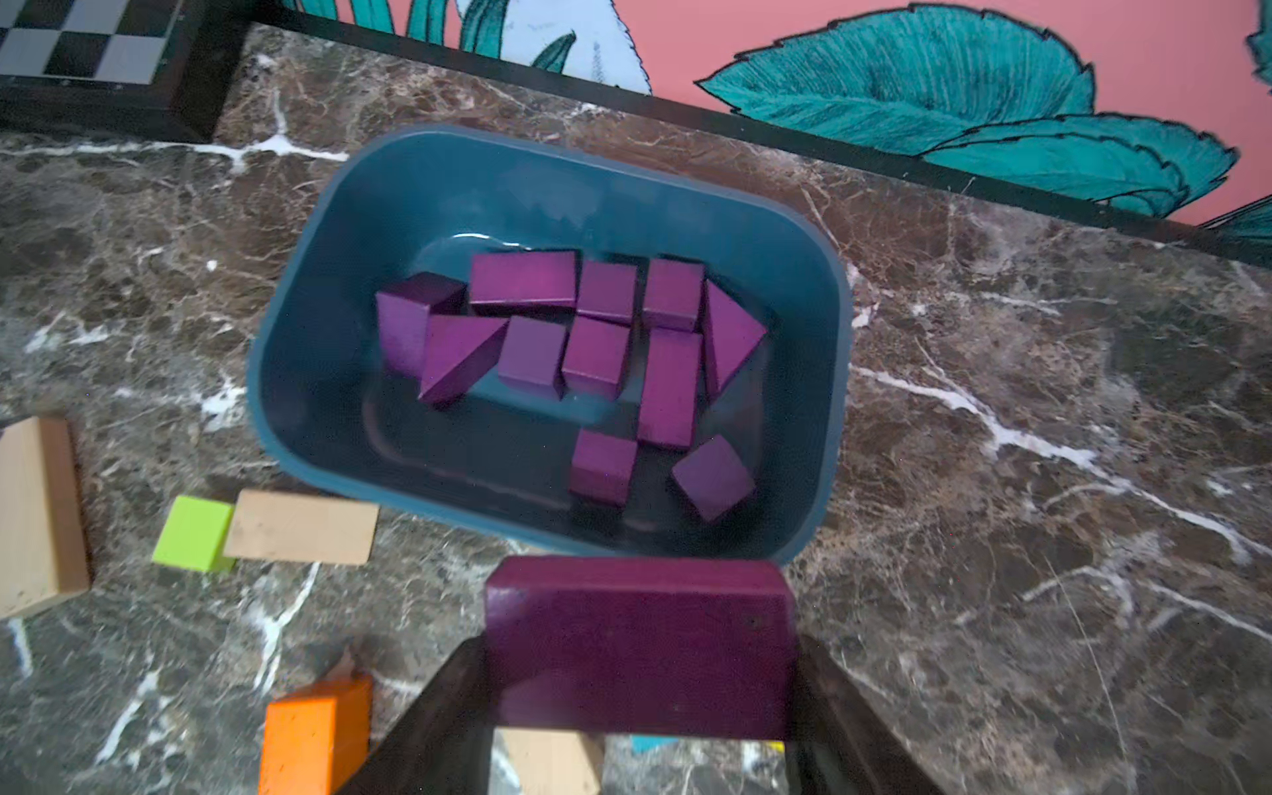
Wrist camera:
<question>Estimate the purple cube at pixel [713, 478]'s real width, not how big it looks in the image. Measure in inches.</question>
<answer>1 inch.</answer>
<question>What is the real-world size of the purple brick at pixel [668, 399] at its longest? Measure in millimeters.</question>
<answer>58 millimeters.</answer>
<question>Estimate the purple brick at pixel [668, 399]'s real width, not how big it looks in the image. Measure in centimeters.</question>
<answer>3 centimeters.</answer>
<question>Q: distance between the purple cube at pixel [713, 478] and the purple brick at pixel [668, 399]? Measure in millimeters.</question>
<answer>47 millimeters.</answer>
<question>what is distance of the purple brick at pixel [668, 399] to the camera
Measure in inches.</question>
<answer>9 inches.</answer>
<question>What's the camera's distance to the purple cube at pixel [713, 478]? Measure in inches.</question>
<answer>8 inches.</answer>
